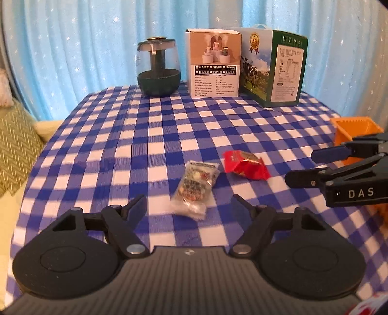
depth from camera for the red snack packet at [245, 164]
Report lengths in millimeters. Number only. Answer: 234
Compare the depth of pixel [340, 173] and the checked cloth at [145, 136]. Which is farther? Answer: checked cloth at [145, 136]
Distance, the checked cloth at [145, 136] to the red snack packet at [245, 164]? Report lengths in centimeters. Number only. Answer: 19
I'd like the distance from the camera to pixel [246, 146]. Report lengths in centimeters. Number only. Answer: 30
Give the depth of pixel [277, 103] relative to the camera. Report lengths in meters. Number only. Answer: 0.42
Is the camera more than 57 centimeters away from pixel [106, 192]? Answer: No
